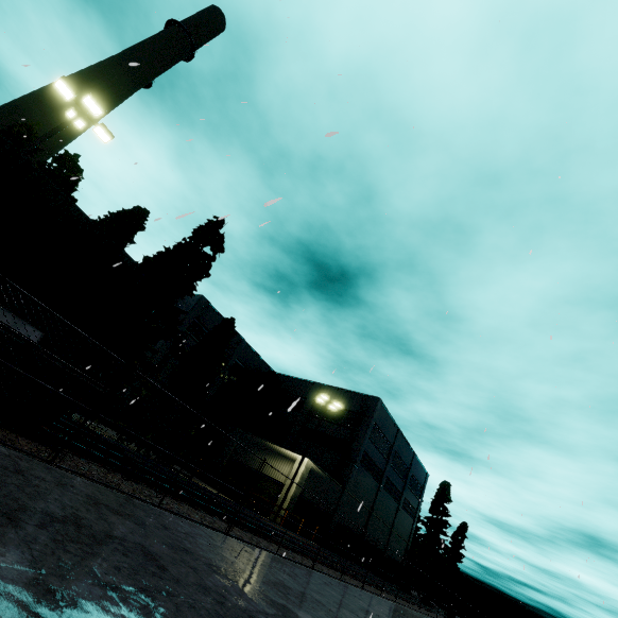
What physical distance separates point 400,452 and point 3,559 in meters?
47.0

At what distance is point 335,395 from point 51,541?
38.9 m

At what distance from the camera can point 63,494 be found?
4598 millimetres

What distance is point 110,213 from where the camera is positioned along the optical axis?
27320mm

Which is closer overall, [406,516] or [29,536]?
[29,536]

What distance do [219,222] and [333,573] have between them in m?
20.1

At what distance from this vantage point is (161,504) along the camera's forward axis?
8.19 meters

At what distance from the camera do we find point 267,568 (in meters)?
7.44

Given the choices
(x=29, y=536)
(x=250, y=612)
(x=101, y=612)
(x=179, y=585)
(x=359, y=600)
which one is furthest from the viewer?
(x=359, y=600)

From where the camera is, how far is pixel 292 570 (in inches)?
358

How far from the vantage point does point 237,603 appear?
13.8 feet

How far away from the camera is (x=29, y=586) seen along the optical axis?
229 cm

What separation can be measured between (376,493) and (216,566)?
38752mm

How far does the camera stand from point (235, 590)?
4.66m

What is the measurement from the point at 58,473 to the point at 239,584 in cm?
336

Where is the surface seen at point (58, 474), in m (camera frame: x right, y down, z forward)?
(-3.98, 2.65, 5.48)

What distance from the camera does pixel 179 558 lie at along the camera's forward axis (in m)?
4.72

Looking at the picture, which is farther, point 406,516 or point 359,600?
point 406,516

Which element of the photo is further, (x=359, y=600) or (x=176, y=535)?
(x=359, y=600)

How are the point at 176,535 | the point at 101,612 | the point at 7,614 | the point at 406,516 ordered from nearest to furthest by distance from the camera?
the point at 7,614
the point at 101,612
the point at 176,535
the point at 406,516

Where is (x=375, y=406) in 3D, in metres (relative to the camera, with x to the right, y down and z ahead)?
(7.34, 10.73, 37.18)

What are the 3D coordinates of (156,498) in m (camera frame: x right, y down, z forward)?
(-3.70, 4.64, 8.35)

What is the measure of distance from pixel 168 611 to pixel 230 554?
4327mm
